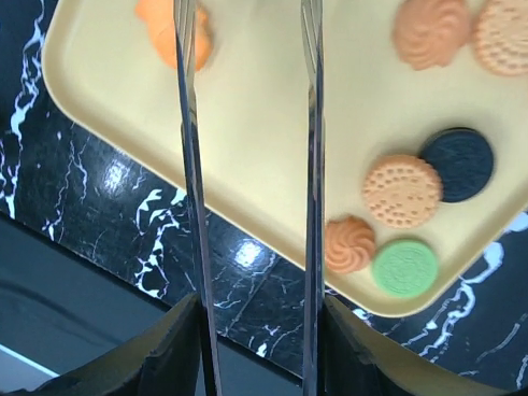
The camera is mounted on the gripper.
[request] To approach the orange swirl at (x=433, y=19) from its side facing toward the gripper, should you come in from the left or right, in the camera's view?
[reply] Left.
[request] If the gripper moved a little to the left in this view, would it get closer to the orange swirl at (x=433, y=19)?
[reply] No.
